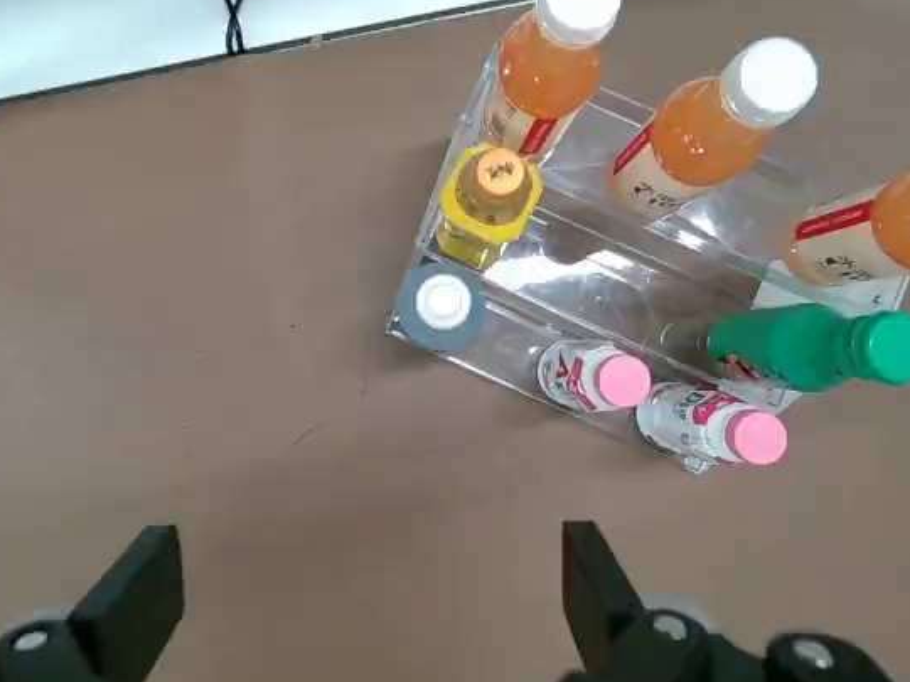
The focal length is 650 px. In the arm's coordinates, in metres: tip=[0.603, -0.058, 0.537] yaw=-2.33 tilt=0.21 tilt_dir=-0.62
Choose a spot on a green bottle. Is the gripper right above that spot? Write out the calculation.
Green bottle: at (806, 347)
Spot straight below the gripper: (423, 397)
Error right in the image ≈ 0.272 m
Error up in the image ≈ 0.046 m
Image right, in the arm's axes = (cos(yaw), sin(yaw)) = (cos(-2.33), sin(-2.33)) = (-0.688, -0.725)
Image up, in the arm's axes = (-sin(yaw), cos(yaw)) = (0.725, -0.688)
Move = error right * image right + error up * image up = 0.272 * (-0.688, -0.725) + 0.046 * (0.725, -0.688) = (-0.154, -0.229) m
New position = tip + move = (0.603, -0.058) + (-0.154, -0.229) = (0.449, -0.287) m
Length of the move = sqrt((-0.154)^2 + (-0.229)^2) = 0.276 m
Lined up (within 0.02 m)? 0.276 >= 0.02, so no
